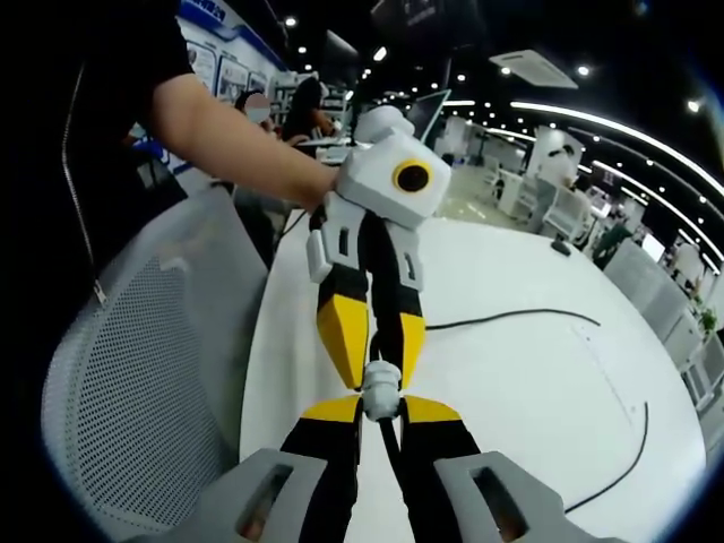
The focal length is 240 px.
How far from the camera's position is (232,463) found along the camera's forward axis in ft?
0.525

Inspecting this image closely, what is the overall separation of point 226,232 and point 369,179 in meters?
0.247

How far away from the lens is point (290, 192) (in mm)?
259

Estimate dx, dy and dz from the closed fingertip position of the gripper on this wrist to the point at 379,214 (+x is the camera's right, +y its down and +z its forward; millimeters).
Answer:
(3, -114, 59)

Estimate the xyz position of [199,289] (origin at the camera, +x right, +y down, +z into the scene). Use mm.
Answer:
(-193, 10, 222)

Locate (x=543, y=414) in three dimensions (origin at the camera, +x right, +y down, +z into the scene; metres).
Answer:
(0.224, 0.174, 0.212)

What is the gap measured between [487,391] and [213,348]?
12.73 inches

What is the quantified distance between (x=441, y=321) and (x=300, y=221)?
410 mm

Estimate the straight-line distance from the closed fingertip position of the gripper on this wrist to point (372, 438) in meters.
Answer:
0.113

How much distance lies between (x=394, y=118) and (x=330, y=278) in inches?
5.16

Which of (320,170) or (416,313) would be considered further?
(320,170)

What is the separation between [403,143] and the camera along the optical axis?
14.2 cm

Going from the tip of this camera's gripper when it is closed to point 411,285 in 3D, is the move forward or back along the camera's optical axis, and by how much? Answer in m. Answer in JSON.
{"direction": "forward", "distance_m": 0.043}

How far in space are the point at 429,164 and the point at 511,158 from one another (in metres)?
6.237

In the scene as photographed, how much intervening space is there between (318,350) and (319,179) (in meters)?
0.201

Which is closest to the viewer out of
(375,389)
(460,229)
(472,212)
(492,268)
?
(375,389)

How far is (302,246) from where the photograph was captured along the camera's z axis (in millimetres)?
465

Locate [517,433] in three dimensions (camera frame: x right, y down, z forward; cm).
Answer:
(17.0, 17.8, 19.6)

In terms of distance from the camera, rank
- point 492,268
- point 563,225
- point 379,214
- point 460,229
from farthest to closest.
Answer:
point 563,225, point 460,229, point 492,268, point 379,214

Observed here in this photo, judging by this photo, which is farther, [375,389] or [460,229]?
[460,229]

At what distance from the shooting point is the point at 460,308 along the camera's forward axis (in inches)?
14.57

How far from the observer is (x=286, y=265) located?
40.6 centimetres

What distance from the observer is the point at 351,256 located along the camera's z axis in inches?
5.94

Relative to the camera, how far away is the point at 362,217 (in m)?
0.176

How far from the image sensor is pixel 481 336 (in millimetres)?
324

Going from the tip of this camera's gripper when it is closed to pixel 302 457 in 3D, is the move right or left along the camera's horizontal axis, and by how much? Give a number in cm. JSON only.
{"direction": "left", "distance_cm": 2.4}
